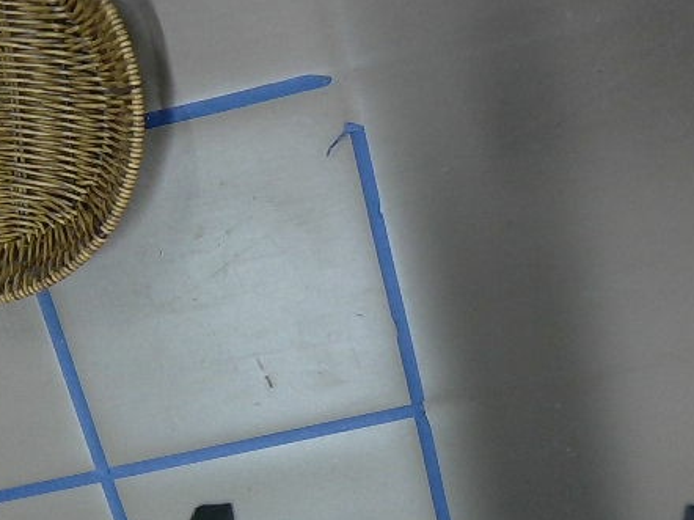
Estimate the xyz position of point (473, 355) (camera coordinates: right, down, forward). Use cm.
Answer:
(8.8, 6.7, 50.0)

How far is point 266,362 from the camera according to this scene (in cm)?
50.8

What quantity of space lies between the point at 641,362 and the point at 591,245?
91 mm

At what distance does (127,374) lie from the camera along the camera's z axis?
1.690ft

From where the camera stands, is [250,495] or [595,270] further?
[250,495]

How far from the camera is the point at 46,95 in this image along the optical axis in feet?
1.56

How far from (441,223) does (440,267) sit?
30mm

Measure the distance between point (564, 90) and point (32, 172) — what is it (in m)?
0.35

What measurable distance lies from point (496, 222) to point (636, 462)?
0.20m

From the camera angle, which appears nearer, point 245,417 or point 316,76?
point 316,76

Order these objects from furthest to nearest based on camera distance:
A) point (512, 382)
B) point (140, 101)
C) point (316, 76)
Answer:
1. point (512, 382)
2. point (316, 76)
3. point (140, 101)

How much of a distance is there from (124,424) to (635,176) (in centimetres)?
39.0

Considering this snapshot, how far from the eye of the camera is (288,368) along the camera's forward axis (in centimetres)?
50.8

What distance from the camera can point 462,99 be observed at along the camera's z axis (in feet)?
1.54

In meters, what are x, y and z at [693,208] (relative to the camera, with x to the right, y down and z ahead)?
(0.229, -0.034, 0.474)

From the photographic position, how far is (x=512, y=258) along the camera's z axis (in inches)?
19.13

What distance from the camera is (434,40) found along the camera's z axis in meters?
0.46

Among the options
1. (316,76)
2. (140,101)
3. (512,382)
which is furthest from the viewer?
(512,382)

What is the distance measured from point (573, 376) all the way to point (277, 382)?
0.21 m

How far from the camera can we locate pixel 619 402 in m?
0.50

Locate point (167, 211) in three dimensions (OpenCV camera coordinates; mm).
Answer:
(-119, -32, 492)

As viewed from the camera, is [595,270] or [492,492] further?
[492,492]

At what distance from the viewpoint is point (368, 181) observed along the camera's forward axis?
1.580 ft
